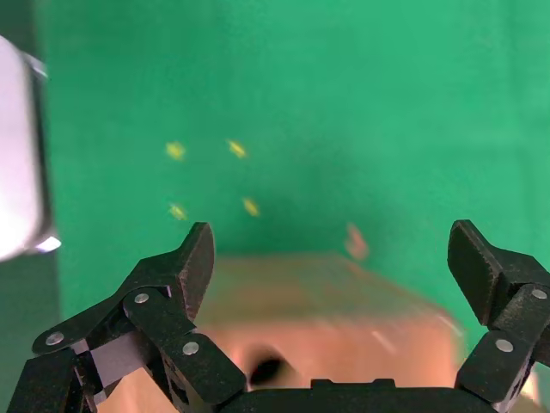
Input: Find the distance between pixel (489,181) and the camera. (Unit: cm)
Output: approximately 37cm
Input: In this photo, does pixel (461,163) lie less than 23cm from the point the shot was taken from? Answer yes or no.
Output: no
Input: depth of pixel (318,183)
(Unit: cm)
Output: approximately 38cm
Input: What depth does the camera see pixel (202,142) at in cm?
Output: approximately 39cm
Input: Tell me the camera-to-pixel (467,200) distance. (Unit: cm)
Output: approximately 37cm
